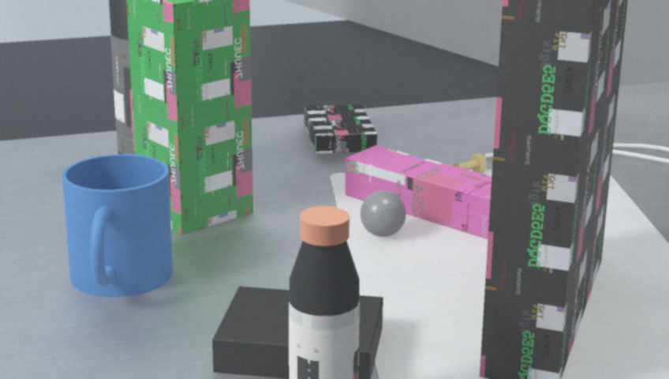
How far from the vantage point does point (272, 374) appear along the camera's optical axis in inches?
31.93

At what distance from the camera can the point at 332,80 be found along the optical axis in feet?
15.524

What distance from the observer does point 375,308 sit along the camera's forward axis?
85.2 centimetres

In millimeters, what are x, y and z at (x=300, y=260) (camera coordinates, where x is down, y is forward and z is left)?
(43, 722, 21)

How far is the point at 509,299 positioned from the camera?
0.787 metres

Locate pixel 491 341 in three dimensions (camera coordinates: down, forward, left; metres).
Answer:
(0.102, 0.803, -0.105)

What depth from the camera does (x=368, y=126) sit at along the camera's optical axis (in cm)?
124.9

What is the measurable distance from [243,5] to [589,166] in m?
0.349

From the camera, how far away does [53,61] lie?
4950 millimetres

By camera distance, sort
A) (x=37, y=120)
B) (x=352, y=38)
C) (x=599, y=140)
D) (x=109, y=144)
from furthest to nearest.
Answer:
(x=352, y=38) → (x=37, y=120) → (x=109, y=144) → (x=599, y=140)

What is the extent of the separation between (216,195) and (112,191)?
16.8cm

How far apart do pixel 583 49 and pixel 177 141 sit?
40.6cm

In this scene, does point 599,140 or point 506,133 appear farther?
point 599,140

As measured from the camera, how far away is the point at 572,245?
77.0 cm

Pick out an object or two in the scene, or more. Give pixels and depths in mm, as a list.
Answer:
- box (423, 188): 1059 mm
- ball (383, 213): 1010 mm

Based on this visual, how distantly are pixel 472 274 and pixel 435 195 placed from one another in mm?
109

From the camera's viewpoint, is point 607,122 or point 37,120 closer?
point 607,122

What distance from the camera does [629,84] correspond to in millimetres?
4424
